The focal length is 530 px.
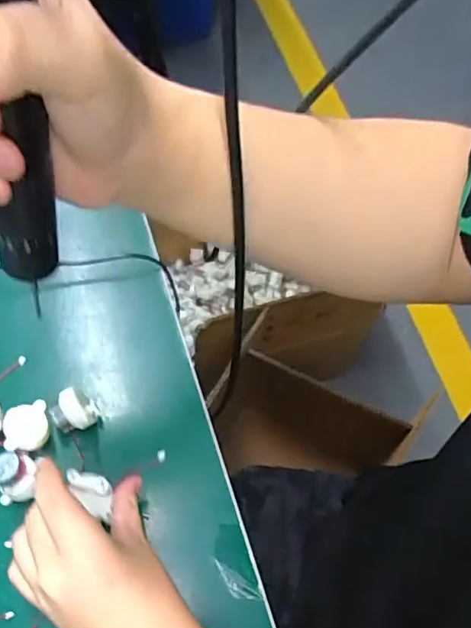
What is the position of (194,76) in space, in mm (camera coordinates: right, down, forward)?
(-108, -478, 1423)

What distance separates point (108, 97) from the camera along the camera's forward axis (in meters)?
0.253

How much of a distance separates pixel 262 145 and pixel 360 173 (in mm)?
62

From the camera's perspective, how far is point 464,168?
0.381m

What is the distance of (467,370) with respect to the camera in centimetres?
111.4

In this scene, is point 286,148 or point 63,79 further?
point 286,148

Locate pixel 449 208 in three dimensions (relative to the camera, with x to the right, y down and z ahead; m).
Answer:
(0.127, -0.052, 0.381)

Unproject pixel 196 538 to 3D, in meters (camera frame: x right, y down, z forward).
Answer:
(-0.028, 0.163, 0.359)

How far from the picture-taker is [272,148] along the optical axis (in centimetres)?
34.6

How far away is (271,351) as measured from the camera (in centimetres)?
106.5

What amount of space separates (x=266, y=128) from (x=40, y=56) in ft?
0.483

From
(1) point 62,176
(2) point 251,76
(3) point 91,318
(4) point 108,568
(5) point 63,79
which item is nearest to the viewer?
(5) point 63,79

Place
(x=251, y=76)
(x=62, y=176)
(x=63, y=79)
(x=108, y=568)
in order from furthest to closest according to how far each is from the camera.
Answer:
(x=251, y=76) > (x=62, y=176) > (x=108, y=568) > (x=63, y=79)

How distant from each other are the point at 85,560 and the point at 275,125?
0.863 feet

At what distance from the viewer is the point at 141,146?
11.31 inches

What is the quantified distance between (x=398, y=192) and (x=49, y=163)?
20.5 cm

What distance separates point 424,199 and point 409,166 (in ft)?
0.070

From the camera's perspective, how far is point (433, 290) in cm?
40.6

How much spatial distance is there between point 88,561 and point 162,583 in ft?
0.162

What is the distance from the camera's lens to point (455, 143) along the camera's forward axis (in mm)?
389

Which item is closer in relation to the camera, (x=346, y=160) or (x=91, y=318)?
(x=346, y=160)

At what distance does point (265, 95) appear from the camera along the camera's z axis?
2.241 metres

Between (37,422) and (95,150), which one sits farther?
(37,422)
